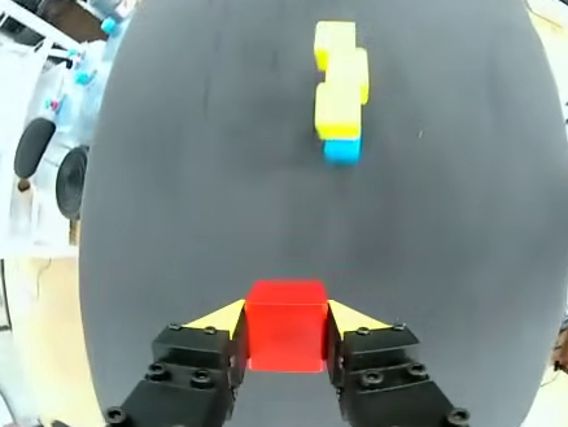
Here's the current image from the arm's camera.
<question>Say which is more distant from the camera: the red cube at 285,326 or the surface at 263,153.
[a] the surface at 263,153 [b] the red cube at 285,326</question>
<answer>[a] the surface at 263,153</answer>
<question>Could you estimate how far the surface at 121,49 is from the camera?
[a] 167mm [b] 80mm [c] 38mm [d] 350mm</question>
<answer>[d] 350mm</answer>
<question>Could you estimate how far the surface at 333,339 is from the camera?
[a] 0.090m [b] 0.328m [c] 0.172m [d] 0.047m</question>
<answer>[a] 0.090m</answer>
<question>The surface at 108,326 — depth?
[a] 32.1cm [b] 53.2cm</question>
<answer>[a] 32.1cm</answer>
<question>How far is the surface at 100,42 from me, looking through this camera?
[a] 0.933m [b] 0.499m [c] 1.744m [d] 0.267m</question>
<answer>[a] 0.933m</answer>
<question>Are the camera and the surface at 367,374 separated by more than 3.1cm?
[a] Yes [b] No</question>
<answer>[a] Yes</answer>
